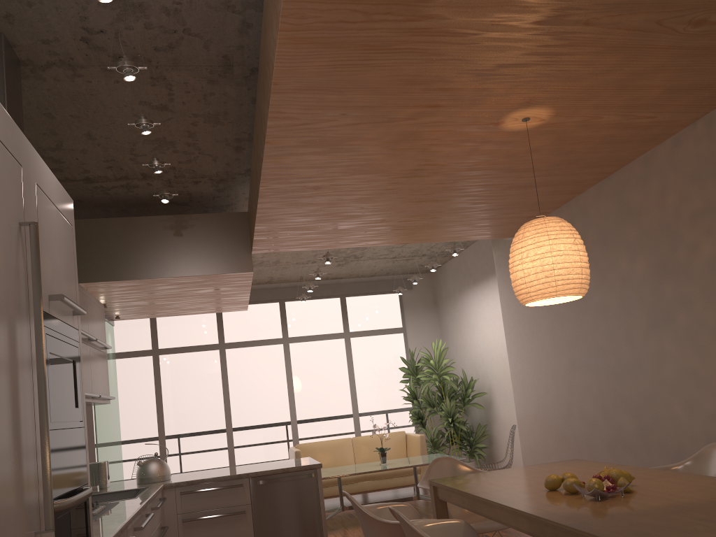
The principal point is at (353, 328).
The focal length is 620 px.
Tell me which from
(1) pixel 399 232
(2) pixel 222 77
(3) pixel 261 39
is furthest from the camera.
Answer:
(1) pixel 399 232

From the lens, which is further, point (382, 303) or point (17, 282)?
point (382, 303)

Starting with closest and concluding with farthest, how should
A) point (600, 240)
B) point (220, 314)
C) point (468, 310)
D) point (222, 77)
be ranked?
point (222, 77) → point (600, 240) → point (468, 310) → point (220, 314)

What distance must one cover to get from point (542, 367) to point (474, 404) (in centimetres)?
293

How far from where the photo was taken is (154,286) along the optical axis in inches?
228

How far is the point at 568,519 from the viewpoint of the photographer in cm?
237

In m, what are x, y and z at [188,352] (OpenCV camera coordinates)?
(-2.60, 0.37, 9.73)

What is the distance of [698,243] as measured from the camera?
3.79 m

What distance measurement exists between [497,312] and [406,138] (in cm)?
513

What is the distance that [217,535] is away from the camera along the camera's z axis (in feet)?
15.1

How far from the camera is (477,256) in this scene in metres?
8.77

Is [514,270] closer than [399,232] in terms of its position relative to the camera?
Yes

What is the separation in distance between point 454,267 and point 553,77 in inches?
265

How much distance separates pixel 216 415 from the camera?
9686 millimetres

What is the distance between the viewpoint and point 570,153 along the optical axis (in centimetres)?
404

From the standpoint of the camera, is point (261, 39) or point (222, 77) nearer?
point (261, 39)

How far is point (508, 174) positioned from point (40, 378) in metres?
3.46

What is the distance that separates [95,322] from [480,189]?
293cm

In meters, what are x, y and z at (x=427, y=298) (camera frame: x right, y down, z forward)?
(1.28, -0.51, 10.62)

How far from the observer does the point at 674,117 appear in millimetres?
3645

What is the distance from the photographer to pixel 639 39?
8.97 feet

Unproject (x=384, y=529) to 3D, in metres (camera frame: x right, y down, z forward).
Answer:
(0.16, 1.06, 3.25)

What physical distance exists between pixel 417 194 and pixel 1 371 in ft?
11.3
